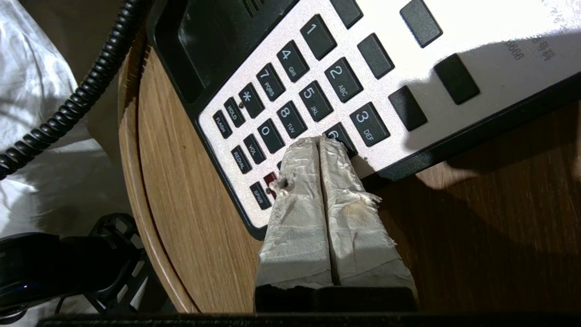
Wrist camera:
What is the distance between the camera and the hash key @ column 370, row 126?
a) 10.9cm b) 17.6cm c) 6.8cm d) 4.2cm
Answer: a
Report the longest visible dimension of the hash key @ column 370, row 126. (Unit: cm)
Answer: 1.4cm.
